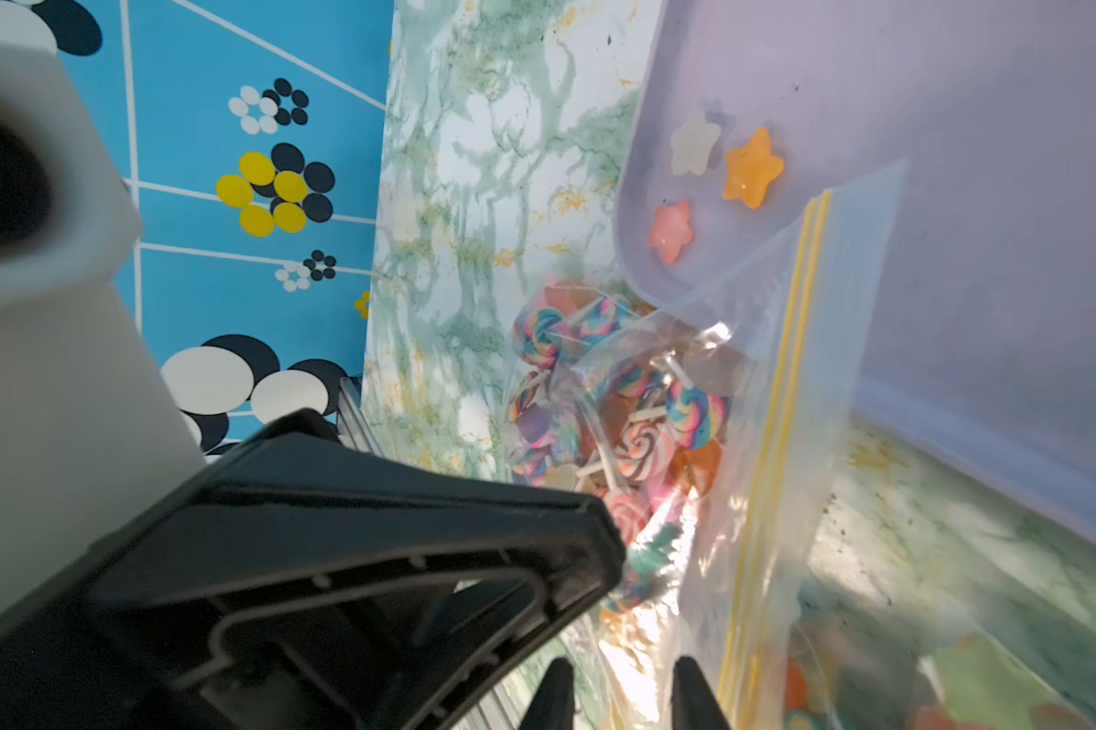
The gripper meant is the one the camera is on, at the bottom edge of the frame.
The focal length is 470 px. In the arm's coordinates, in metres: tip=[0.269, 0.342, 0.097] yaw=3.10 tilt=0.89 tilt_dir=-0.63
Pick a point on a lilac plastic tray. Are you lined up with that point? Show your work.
Lilac plastic tray: pixel (1065, 351)
Going straight down, the gripper lands at: (806, 575)
Gap right in the image ≈ 0.061 m
Gap up in the image ≈ 0.065 m
Image right, in the arm's axes = (cos(yaw), sin(yaw)) = (cos(3.10), sin(3.10)) = (-0.999, 0.042)
Image up, in the arm's axes = (-sin(yaw), cos(yaw)) = (-0.042, -0.999)
Move = gap right · image right + gap up · image up = 0.061 · (-0.999, 0.042) + 0.065 · (-0.042, -0.999) = (-0.064, -0.062) m
Goal = tip + move = (0.269, 0.342) + (-0.064, -0.062) = (0.205, 0.280) m
Length of the move = √((-0.064)² + (-0.062)²) = 0.089 m
Lined up (within 0.02 m)? 0.089 ≥ 0.02, so no
